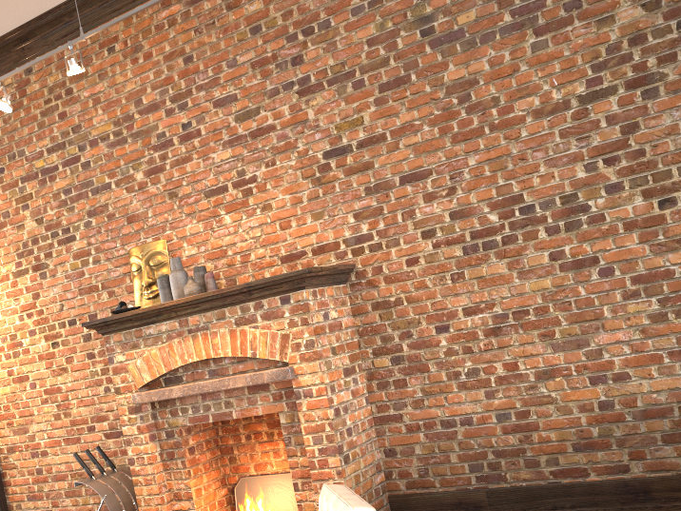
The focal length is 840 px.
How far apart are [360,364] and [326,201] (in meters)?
1.15

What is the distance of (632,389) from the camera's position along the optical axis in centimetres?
493

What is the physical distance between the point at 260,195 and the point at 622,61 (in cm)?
254

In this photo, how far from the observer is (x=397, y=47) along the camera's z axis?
220 inches

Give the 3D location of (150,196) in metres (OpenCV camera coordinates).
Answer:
(-1.48, -0.46, 6.60)

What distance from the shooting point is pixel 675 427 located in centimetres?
482

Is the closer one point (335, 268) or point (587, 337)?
point (587, 337)

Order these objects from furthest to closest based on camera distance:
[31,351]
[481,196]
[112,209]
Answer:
[31,351], [112,209], [481,196]

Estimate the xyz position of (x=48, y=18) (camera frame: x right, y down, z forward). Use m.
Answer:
(-2.34, -1.88, 6.84)

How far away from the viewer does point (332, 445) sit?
526cm

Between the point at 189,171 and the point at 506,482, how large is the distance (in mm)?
3216

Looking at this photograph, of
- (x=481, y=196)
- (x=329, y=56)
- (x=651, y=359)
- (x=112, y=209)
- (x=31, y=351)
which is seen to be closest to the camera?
(x=651, y=359)

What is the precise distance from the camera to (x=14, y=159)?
732 centimetres

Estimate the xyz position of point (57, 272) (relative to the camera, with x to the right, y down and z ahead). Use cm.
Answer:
(-242, 14, 713)

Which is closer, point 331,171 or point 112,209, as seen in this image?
point 331,171

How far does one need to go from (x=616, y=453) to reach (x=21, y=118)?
5.46 meters

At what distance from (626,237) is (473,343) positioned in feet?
3.67

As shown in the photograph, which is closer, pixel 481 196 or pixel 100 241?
pixel 481 196

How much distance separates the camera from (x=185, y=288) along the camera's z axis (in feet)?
19.7

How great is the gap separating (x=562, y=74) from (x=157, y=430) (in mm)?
3651

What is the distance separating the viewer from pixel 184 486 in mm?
5984

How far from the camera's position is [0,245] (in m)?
7.46

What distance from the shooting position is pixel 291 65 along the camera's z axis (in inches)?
235
